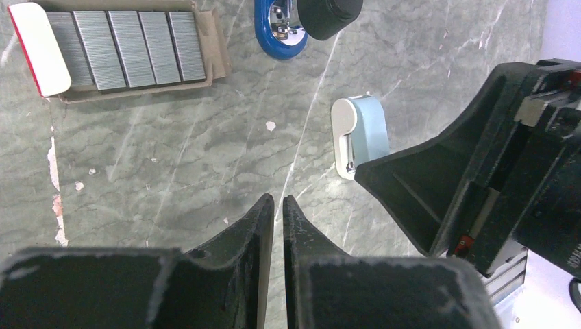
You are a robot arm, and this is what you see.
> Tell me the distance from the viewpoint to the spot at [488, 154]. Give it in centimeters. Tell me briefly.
From the lens, the spot at [488, 154] is about 12.2 cm away.
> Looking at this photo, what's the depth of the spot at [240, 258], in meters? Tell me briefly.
Along the camera's viewing axis, the spot at [240, 258] is 0.071 m out.
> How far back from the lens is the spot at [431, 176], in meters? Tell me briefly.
In camera coordinates, the spot at [431, 176] has a depth of 0.161 m.
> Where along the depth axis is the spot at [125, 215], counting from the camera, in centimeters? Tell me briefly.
The spot at [125, 215] lies at roughly 15.6 cm from the camera.
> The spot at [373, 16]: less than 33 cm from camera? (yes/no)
yes
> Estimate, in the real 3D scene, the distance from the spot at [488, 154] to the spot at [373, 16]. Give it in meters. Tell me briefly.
The Euclidean distance from the spot at [488, 154] to the spot at [373, 16] measures 0.166 m.
